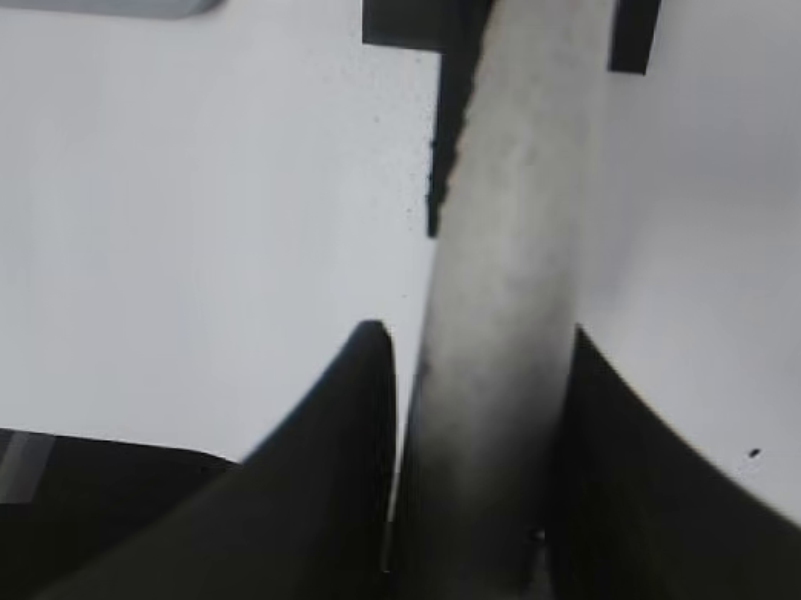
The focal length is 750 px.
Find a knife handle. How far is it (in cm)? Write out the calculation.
Position in the image: (502, 269)
Edge pixels: (436, 242), (579, 264)
Apparent size = sqrt((579 - 436)**2 + (264 - 242)**2) = 145 px
Actual size ~ 1.6 cm
Distance = focal length * actual size / apparent size = 750 * 1.6 / 145 = 8.3 cm
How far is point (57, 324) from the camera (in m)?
0.255
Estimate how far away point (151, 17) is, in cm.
20.2
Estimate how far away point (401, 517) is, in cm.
9.2
